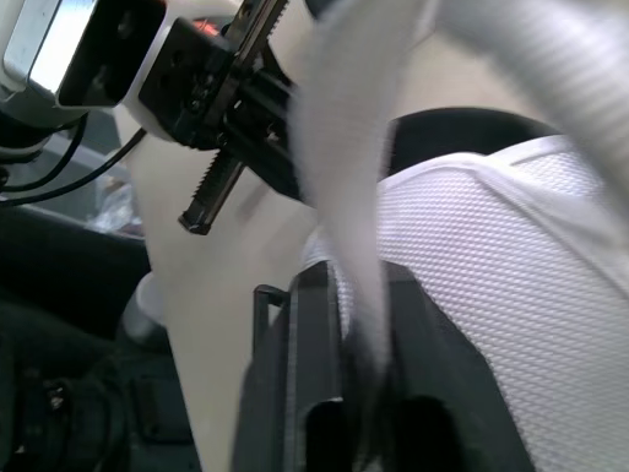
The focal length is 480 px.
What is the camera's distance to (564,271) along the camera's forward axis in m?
0.084

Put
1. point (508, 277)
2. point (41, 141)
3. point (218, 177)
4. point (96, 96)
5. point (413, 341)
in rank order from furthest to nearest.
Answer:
1. point (41, 141)
2. point (218, 177)
3. point (96, 96)
4. point (508, 277)
5. point (413, 341)

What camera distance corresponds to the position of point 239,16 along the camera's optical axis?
172 mm

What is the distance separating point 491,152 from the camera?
0.125 metres

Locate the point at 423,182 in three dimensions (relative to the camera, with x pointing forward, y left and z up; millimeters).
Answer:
(118, -27, 13)

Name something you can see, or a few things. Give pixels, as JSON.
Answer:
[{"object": "white straps", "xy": [348, 223]}]

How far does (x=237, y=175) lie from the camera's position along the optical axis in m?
0.206

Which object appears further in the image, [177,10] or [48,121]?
[48,121]

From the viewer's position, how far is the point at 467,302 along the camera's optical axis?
9.2cm

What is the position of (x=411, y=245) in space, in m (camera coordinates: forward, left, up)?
(0.106, -0.021, -0.002)

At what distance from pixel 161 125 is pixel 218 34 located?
39 millimetres

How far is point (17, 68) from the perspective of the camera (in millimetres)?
143

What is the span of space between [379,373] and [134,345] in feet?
1.318

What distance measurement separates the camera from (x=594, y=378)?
78 millimetres

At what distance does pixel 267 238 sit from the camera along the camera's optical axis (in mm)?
218

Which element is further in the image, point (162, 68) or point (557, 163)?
point (162, 68)

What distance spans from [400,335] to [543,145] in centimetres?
6.1

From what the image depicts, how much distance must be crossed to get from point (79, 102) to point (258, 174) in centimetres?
6.5
